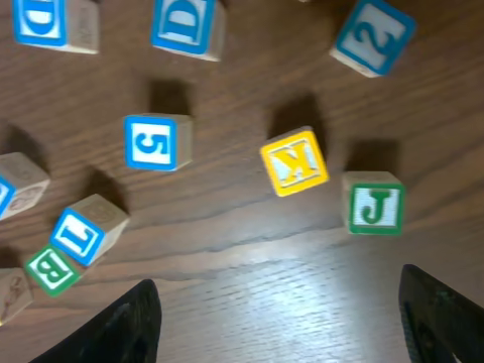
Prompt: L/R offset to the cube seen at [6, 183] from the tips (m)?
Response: 0.16 metres left.

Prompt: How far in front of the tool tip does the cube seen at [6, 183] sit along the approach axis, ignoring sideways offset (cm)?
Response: 11 centimetres.

